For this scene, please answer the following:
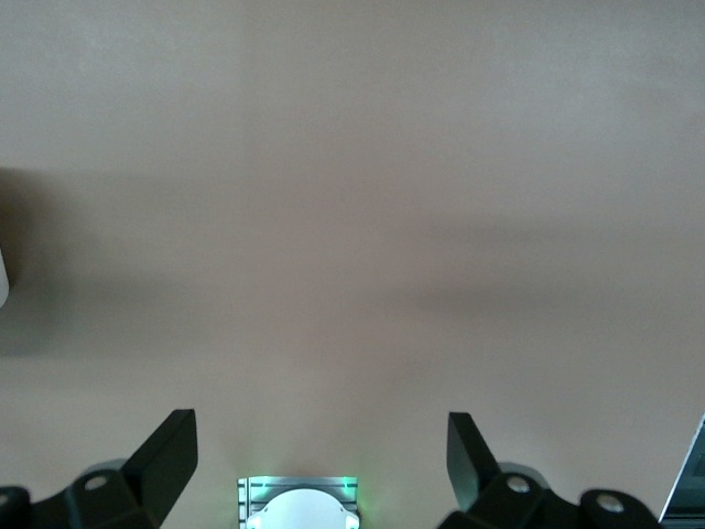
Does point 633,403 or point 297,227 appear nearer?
point 297,227

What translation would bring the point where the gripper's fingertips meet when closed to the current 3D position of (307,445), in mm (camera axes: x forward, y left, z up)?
(511, 64, -225)

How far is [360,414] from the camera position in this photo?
26.08 inches

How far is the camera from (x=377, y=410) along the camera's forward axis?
2.170 ft

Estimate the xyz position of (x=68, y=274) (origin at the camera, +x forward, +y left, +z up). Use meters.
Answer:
(0.554, 0.376, -0.011)

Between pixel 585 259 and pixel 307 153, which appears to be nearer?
pixel 307 153

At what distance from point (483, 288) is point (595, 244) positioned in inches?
6.60

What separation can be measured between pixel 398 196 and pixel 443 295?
158 millimetres

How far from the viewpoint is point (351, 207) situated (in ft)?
1.81

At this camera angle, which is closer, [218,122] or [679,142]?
[218,122]

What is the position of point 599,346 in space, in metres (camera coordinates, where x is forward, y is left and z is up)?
(0.652, -0.377, -0.124)

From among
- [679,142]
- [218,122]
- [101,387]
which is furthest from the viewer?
[101,387]

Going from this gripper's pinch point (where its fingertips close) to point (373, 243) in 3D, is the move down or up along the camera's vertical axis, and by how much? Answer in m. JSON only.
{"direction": "up", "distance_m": 0.091}

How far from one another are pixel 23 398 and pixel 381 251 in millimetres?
557

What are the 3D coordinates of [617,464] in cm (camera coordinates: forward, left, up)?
(73.7, -45.8, -34.6)

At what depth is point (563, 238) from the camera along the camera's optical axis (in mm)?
587

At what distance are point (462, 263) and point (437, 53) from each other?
26.8 cm

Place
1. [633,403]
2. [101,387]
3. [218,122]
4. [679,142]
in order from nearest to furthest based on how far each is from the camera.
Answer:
[218,122] → [679,142] → [101,387] → [633,403]

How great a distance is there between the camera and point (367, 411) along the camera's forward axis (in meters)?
0.66

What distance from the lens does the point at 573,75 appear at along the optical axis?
51.6 cm

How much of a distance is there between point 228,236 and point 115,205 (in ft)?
0.47

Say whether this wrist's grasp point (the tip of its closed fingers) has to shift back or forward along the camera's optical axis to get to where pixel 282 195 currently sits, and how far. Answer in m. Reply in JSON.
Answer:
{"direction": "forward", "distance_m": 0.375}

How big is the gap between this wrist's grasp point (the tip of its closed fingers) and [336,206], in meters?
0.41

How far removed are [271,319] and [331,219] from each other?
6.47 inches

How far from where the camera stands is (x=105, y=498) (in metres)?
0.10

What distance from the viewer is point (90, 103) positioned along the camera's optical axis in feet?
1.60

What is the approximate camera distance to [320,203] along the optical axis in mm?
546
